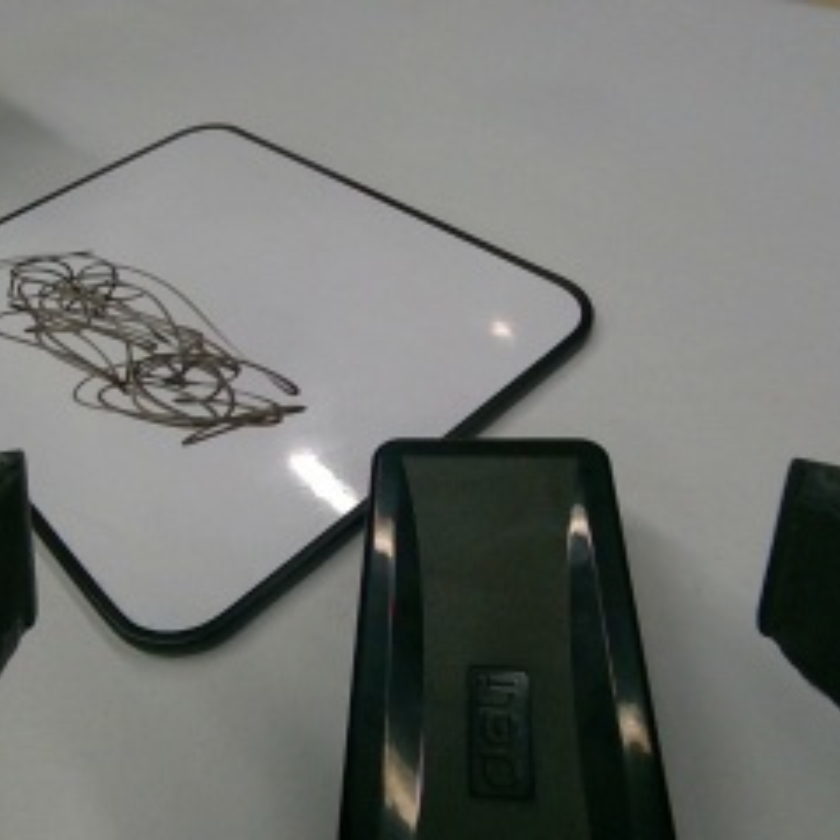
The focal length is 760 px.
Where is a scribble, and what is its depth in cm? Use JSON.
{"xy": [127, 344], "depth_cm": 23.3}
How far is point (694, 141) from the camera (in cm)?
27.1
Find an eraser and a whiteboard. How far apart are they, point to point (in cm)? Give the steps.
Eraser: at (498, 645), depth ≈ 12.7 cm
Whiteboard: at (278, 278), depth ≈ 24.5 cm
Offset in the image plane ≈ 9.4 cm
Depth offset = 24.5 − 12.7 = 11.8 cm
Total distance = √(offset in the image plane² + depth offset²) = √(9.4² + 11.8²) = 15.1 cm
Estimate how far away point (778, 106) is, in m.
0.280
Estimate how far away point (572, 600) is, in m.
0.131
